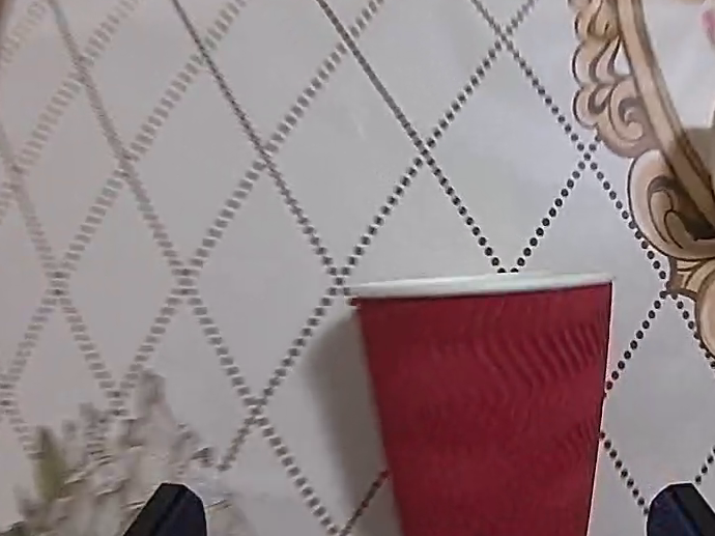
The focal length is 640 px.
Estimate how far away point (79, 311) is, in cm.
26.2
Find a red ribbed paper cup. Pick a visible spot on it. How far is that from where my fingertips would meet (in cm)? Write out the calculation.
Where the fingertips would meet: pixel (421, 479), depth ≈ 13.1 cm
Red ribbed paper cup: pixel (490, 369), depth ≈ 18.0 cm
Ahead = object depth - fingertip depth = 18.0 - 13.1 = 4.9 cm
Right of the fingertips ≈ 1.9 cm
Down from the fingertips ≈ -1.9 cm
Distance = √(ahead² + right² + down²) = √(4.9² + 1.9² + (-1.9)²) = 5.6 cm
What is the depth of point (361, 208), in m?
0.259
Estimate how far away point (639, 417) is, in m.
0.251
